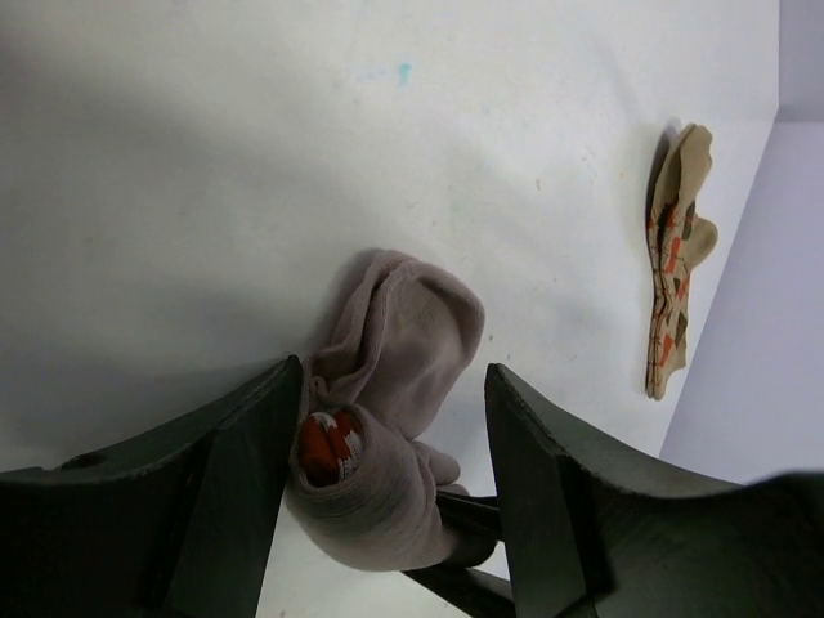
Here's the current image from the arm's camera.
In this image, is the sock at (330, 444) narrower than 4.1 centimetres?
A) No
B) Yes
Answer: B
